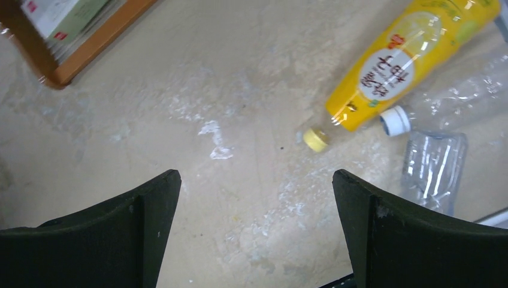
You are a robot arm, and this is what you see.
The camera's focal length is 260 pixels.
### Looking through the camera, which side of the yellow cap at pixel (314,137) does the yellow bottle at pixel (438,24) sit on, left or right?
right

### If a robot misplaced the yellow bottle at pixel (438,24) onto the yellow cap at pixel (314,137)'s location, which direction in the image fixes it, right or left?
right

